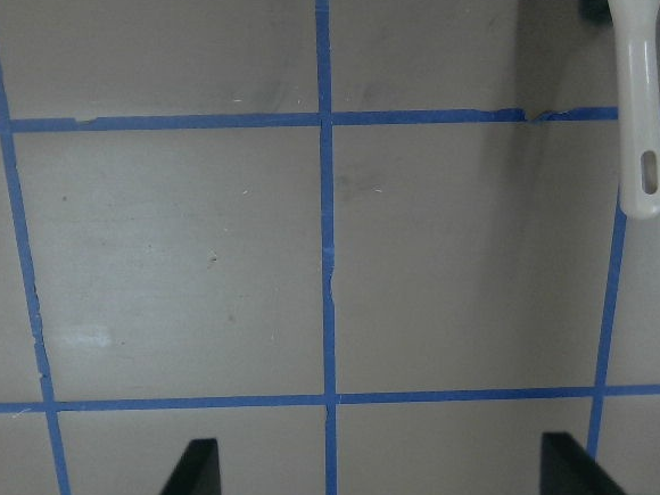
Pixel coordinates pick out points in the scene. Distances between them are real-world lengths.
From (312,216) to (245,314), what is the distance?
101mm

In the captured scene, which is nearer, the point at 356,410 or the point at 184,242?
the point at 184,242

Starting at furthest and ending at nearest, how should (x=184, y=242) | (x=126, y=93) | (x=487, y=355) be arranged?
(x=487, y=355) > (x=184, y=242) > (x=126, y=93)

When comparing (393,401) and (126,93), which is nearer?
(126,93)

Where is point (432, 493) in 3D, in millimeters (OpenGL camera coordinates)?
(97, -232, -491)

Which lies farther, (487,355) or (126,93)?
(487,355)

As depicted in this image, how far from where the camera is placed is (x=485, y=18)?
1.279 feet

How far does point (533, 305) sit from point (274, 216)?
230 mm

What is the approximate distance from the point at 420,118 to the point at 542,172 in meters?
0.107

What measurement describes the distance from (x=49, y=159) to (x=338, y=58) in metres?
0.235

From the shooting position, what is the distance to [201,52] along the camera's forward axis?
0.394 meters

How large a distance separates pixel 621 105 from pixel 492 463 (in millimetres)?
329

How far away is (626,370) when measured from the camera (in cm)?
46.2

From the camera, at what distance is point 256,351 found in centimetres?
45.3

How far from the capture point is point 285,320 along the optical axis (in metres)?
0.446

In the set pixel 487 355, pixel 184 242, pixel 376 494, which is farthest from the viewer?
pixel 376 494

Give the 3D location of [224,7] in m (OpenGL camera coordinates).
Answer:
(-0.076, 0.174, -0.386)

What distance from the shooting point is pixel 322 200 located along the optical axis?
1.383ft

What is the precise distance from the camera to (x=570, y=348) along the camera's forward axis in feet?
1.497

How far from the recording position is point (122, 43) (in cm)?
39.1

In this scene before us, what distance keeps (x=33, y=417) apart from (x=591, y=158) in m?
0.520

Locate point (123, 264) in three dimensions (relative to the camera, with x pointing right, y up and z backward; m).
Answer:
(-0.168, -0.014, -0.432)

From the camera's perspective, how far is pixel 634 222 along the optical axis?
16.88 inches
